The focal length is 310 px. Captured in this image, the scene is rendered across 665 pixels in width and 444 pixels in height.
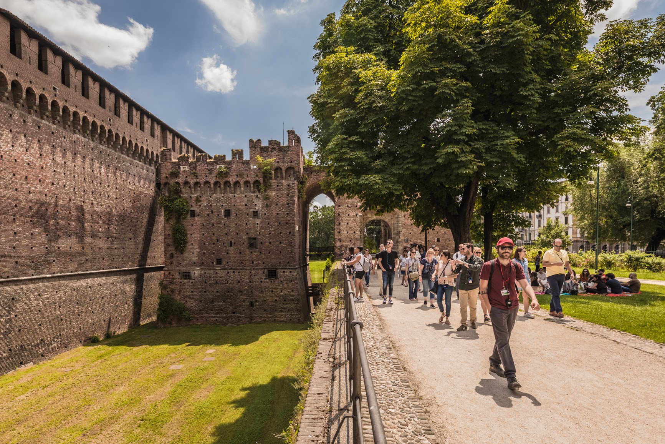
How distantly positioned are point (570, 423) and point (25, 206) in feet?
72.7

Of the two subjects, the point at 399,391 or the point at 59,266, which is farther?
the point at 59,266

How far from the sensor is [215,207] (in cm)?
2470

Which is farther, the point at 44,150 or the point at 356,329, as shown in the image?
the point at 44,150

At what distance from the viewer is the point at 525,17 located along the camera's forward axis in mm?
11492

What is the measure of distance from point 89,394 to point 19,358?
18.7ft

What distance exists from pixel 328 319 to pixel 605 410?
580cm

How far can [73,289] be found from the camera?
18.4 metres

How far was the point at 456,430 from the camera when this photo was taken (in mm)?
3738

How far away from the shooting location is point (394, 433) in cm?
363

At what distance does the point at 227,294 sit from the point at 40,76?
16.8 metres

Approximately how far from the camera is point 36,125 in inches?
645

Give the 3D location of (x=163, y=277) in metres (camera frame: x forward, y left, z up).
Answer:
(24.69, 13.31, -4.38)

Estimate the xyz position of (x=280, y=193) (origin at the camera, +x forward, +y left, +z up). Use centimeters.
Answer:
(2427, 403, 217)

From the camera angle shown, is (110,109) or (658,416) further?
(110,109)

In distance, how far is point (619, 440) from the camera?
11.5 ft

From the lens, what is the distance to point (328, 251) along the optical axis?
146 feet

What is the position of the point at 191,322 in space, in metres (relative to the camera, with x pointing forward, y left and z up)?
(23.84, 10.76, -7.65)

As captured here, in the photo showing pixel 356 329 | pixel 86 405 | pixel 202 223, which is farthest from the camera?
pixel 202 223

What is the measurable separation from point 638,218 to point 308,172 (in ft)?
101

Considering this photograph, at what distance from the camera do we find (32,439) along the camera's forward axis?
994 centimetres

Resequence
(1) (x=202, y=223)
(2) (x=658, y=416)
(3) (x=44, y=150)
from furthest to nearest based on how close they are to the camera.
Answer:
(1) (x=202, y=223)
(3) (x=44, y=150)
(2) (x=658, y=416)

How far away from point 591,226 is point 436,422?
36.9m
